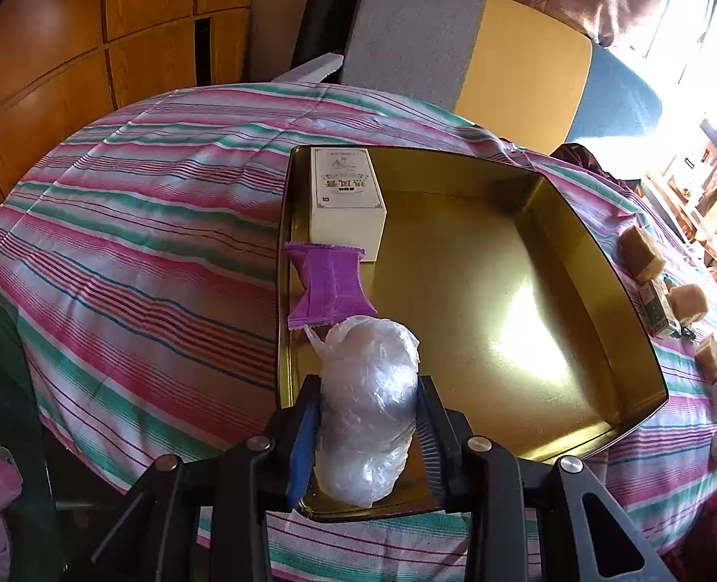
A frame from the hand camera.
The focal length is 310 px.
**Question:** How far off is the spot at (191, 234) from whoever took this picture? Answer in cm.
**Answer:** 24.6

**Question:** For this image, determine the depth of the spot at (565, 282). Answer in cm.
**Answer:** 26.9

**Question:** Distance between the spot at (391, 274) and the spot at (547, 350) please
Answer in cm.
**Answer:** 14.5

